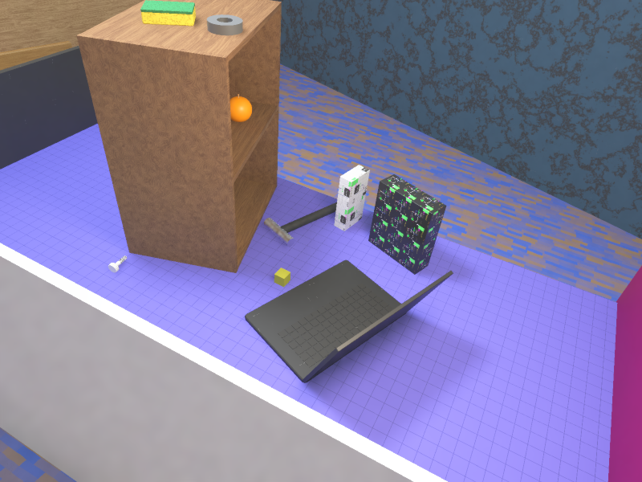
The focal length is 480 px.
I'm wondering how far the sponge at column 168, row 13 is from the cube at column 282, row 277.
A) 0.62 metres
B) 0.29 metres
Answer: A
What depth does the camera see the sponge at column 168, row 13 at?
A) 0.67 metres
B) 1.34 metres
C) 0.95 metres
Answer: C
Find the distance between the box at column 351, row 197 and the camera.
A) 0.38 metres
B) 0.70 metres
C) 1.30 metres
D) 0.21 metres
Answer: C
Measure how far the laptop at column 328, row 317 and the box at column 351, row 197 are from each other.
A) 3.59 metres
B) 0.78 metres
C) 1.67 metres
D) 0.36 metres
Answer: D
Distance of the laptop at column 328, row 317 from the lens?
A) 1.10 metres
B) 1.78 metres
Answer: A
The cube at column 282, row 277 — depth?
A) 1.16 metres
B) 0.64 metres
Answer: A
Which one is more distant from the lens: pixel column 314, row 201 or pixel column 325, row 309?
A) pixel column 325, row 309
B) pixel column 314, row 201
Answer: B
